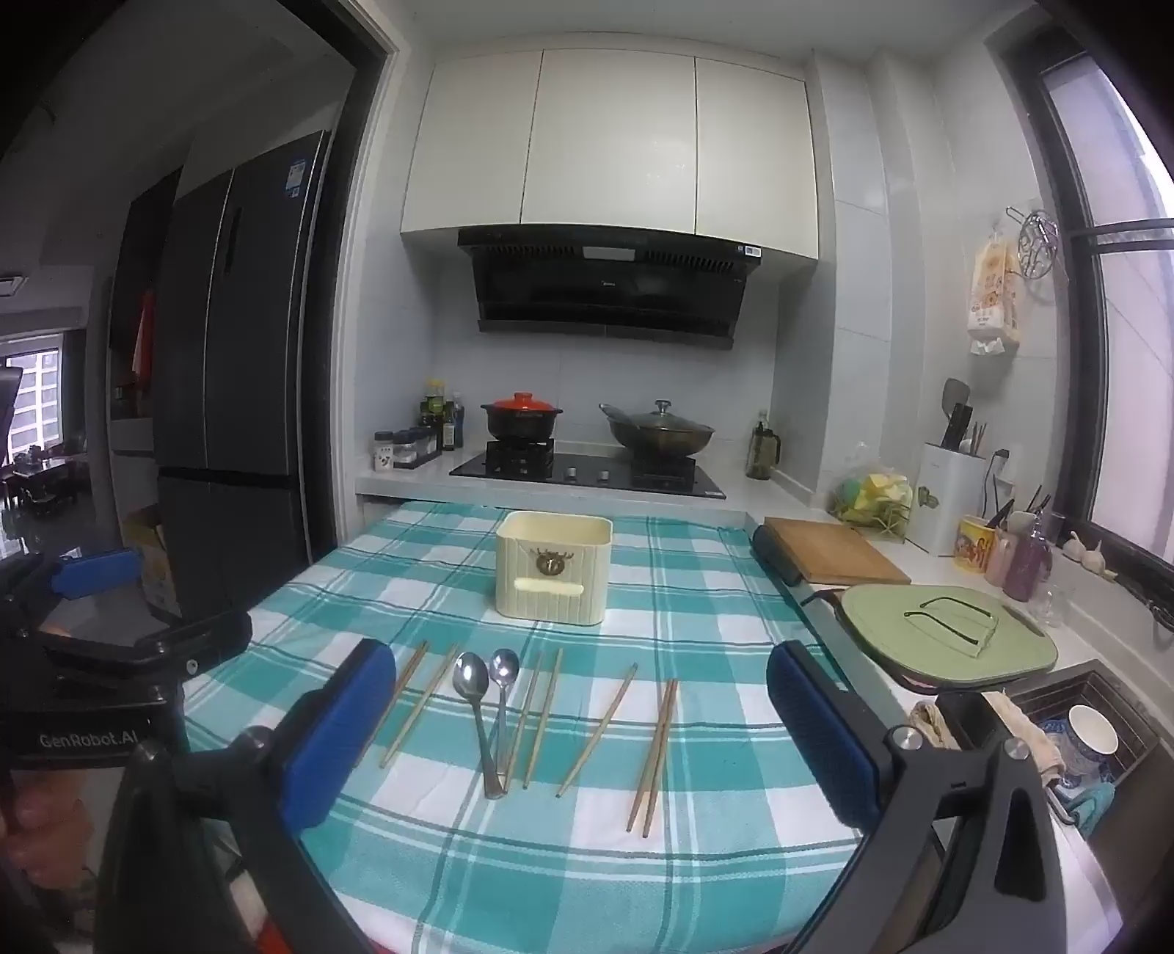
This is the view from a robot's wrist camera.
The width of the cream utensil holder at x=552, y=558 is 0.155 m.
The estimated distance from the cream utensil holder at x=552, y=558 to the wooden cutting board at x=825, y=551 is 0.518 m.
